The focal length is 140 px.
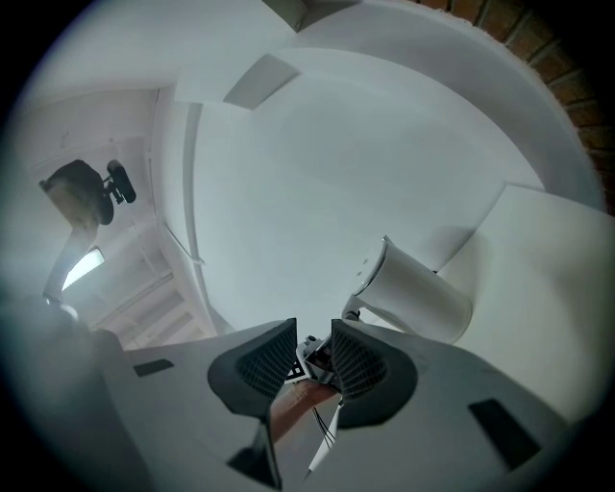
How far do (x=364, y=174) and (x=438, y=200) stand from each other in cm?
21.8

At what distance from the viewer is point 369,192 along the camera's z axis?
388 mm

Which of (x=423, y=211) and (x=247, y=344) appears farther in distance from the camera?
(x=423, y=211)

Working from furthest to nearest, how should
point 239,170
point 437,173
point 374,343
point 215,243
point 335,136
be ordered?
point 215,243 > point 239,170 > point 335,136 > point 437,173 > point 374,343

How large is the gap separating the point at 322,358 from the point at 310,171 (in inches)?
19.36

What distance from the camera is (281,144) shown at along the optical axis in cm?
43.2

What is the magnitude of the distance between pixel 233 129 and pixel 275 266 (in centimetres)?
65.6

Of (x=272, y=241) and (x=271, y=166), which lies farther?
(x=272, y=241)

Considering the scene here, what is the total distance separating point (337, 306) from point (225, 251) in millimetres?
756

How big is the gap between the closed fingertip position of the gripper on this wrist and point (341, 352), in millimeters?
39

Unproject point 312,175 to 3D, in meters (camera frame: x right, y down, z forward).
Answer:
(0.001, -0.232, 0.437)

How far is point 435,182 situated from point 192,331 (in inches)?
216.21

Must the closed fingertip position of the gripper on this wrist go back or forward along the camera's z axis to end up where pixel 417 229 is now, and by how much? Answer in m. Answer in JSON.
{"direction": "forward", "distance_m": 0.260}

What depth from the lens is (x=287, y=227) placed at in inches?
22.19

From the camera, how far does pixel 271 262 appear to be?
694mm

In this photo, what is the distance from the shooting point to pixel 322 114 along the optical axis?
0.341m

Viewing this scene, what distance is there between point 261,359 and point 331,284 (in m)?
0.543

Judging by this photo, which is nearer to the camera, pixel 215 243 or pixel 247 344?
pixel 247 344

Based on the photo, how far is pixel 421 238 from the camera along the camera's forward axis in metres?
0.371

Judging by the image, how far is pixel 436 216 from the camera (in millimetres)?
328

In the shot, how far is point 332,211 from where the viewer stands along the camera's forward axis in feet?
1.509

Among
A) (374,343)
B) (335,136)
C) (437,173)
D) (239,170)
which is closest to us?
(374,343)

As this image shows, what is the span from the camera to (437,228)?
338 mm

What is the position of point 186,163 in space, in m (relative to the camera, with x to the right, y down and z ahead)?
(-0.765, -0.513, 0.648)

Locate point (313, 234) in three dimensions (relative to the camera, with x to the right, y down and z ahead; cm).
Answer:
(0.5, -4.7, 52.7)

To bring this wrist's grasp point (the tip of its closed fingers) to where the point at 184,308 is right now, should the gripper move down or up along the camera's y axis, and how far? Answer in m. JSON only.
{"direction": "down", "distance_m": 1.539}

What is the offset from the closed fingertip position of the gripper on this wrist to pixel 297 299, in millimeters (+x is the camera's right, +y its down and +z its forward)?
(-71, 216, 624)
